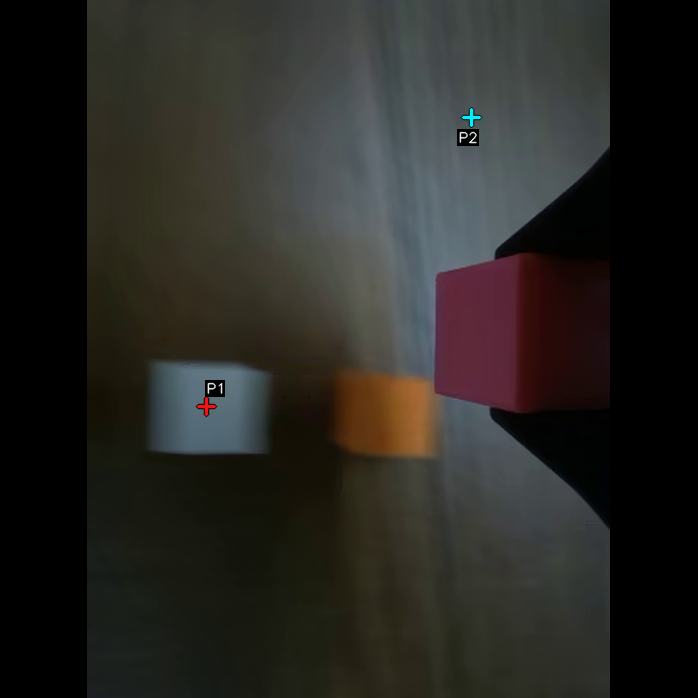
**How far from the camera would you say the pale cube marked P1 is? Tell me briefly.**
That's 16.3 centimetres.

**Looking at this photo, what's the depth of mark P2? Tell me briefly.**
About 19.3 centimetres from the camera.

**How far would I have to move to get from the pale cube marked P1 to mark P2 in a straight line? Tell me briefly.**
Approximately 15.6 centimetres.

